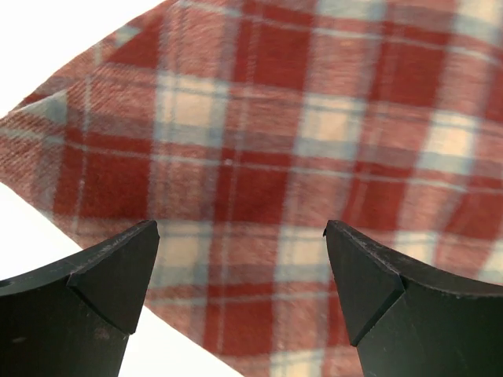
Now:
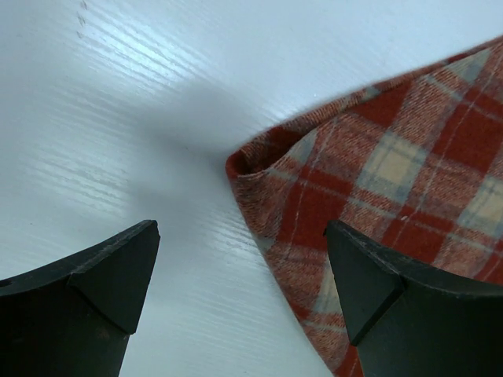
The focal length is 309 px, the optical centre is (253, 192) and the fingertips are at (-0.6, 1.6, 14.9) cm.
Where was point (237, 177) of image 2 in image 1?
out of view
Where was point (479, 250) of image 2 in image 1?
[334, 178]
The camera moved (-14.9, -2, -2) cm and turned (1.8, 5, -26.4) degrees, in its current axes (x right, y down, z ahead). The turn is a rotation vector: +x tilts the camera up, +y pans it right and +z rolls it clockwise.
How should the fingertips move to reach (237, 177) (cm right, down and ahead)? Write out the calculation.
Match in image 1: out of view, so can't triangulate
Depth by eye: about 16.0 cm
Right of the camera = (x - centre x) * depth / focal length = (237 - 253) * 16.0 / 309 = -0.8 cm
Down from the camera = (y - centre y) * depth / focal length = (177 - 192) * 16.0 / 309 = -0.8 cm
Offset = (right, down, depth) - fingertips = (-0.8, -0.8, 16.0) - (-0.6, 1.6, 14.9) = (-0.2, -2.4, 1.1) cm
Between the fingers? no
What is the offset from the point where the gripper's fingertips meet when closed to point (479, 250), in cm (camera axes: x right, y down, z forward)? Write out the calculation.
Match in image 1: (334, 178)
Lens distortion: small
With the camera's turn undone = (334, 178) rotated by (-1.8, -5, 26.4) degrees = (302, 218)
Parallax in x = 302 - 479 = -177 px
Pixels from centre = 302 - 253 = 49 px
Depth = (focal length * move right - pixels from centre * move ahead) / parallax = (309 * (-14.9) - 49 * (-2)) / (-177) = (-4604.1 - (-98)) / (-177) = -4506.1 / (-177) = 25.5 cm
Right of the camera: about 19.0 cm
Down from the camera: about 4.8 cm
Offset = (right, down, depth) - fingertips = (19.0, 4.8, 25.5) - (-0.6, 1.6, 14.9) = (19.6, 3.2, 10.6) cm
Between the fingers? no
